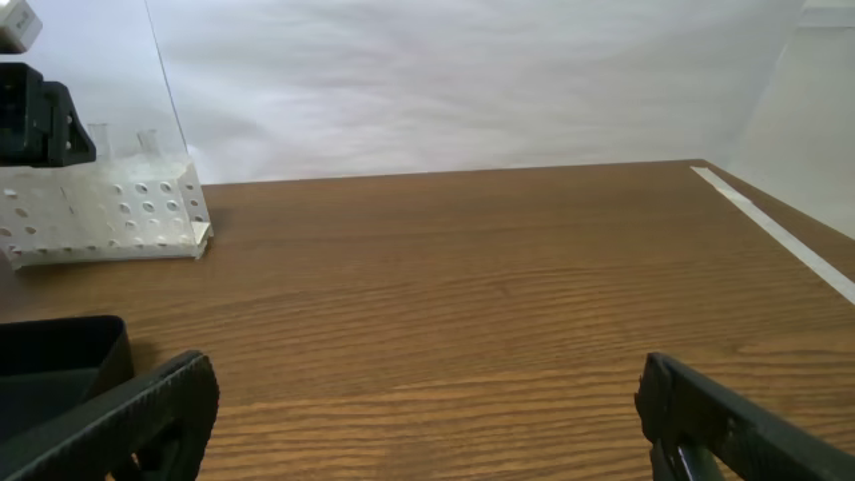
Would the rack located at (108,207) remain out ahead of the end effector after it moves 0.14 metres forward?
yep
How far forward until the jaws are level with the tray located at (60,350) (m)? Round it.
Projected onto the approach axis, the distance from the fingertips to the tray located at (60,350) comes to 0.13 metres.
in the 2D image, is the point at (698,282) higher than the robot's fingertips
Yep.
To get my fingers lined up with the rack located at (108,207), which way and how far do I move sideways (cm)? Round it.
With respect to the gripper tips, the lateral displacement of the rack located at (108,207) is 32 centimetres left.
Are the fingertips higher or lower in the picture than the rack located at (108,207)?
The fingertips are lower in the picture.
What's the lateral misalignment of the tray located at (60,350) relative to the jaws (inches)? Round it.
Measured sideways from the fingers, the position of the tray located at (60,350) is 11 inches left.
